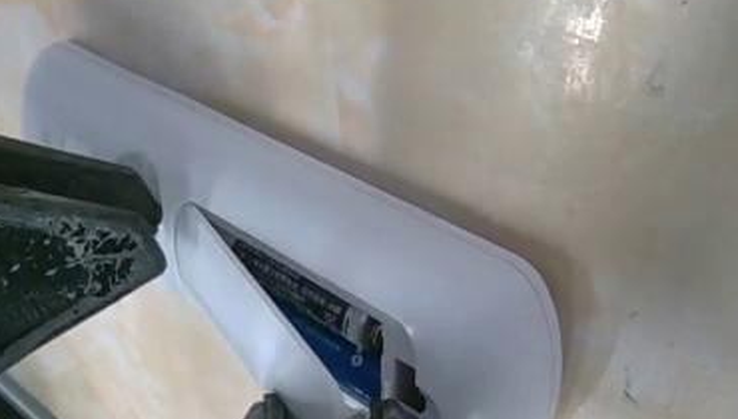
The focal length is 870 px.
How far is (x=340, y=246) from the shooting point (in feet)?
0.473

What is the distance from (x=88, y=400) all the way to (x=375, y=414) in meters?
0.219

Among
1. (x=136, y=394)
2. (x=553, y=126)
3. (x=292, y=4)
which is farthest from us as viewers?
(x=136, y=394)

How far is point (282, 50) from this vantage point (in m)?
0.158

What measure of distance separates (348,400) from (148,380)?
150 mm

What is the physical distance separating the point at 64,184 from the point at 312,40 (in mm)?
54

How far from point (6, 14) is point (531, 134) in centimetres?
15.7

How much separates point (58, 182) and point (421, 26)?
2.97 inches

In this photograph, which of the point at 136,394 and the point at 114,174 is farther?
the point at 136,394

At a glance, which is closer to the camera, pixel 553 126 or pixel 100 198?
pixel 553 126

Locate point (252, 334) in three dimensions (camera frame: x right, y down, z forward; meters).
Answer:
(-0.020, 0.021, 0.146)

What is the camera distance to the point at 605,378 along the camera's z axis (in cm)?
13.8

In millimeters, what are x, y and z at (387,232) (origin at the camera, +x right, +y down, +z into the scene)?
(3, 4, 142)

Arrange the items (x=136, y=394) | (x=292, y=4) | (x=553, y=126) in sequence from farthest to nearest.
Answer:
(x=136, y=394) → (x=292, y=4) → (x=553, y=126)

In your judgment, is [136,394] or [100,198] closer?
[100,198]

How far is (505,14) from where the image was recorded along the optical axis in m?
0.123

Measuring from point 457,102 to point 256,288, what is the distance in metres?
0.045

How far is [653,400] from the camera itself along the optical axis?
133 millimetres

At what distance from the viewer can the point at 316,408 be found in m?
0.134

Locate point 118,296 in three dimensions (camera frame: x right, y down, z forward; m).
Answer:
(-0.045, 0.016, 0.153)

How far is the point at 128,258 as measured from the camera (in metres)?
0.151

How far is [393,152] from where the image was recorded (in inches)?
5.87

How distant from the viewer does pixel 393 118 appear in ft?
0.478
